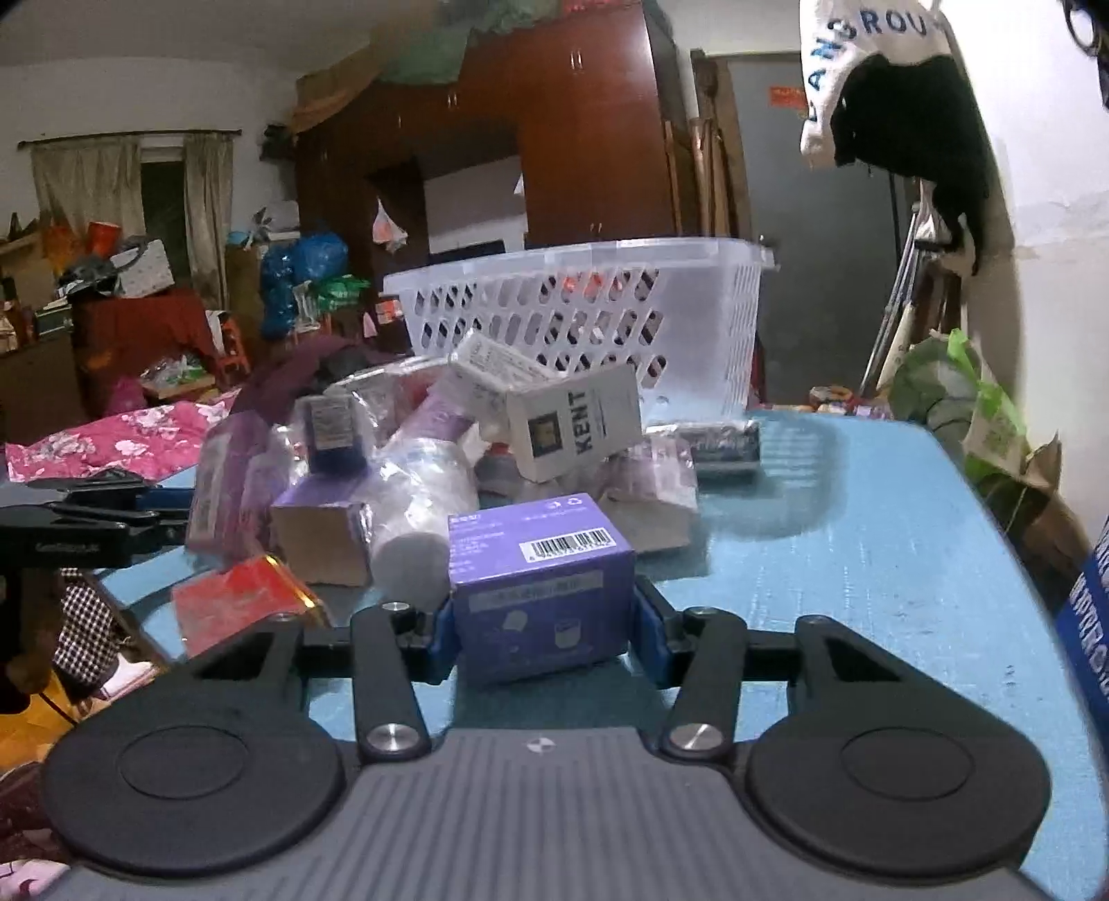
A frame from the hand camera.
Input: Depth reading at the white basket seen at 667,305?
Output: 0.28 meters
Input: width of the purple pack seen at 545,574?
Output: 0.04 meters
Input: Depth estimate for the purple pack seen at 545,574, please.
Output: 0.11 meters
